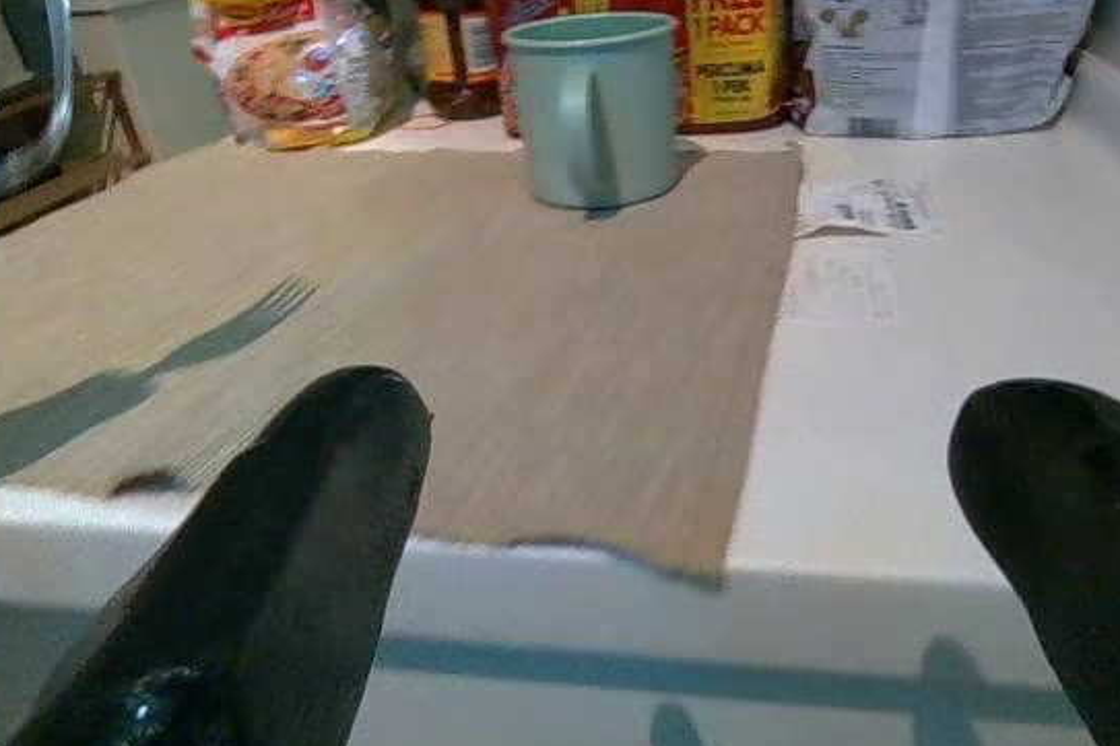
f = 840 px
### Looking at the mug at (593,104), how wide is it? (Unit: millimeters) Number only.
77

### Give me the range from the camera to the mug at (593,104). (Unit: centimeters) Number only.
37.9

